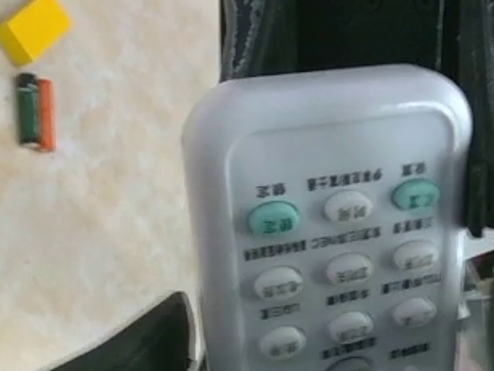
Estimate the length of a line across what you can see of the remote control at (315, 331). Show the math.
Physical span ≈ 4.6 cm
Endpoints: (204, 331), (454, 331)
Span in the image = 454 - 204 = 250 px
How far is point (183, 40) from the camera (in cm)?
57.5
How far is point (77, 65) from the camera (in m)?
0.448
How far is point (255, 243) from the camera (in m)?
0.112
